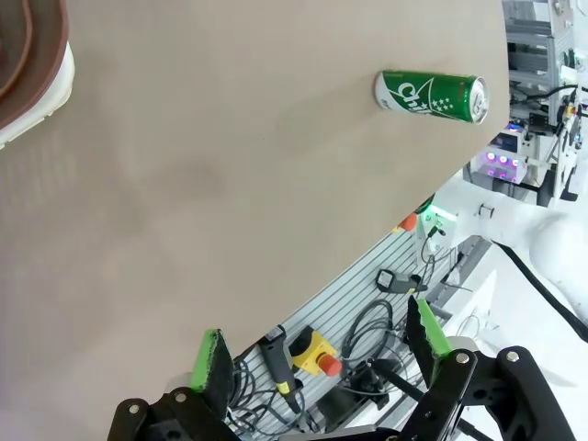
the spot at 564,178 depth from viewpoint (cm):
194.9
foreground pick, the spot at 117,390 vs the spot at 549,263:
spot at 117,390
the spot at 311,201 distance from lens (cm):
38.2
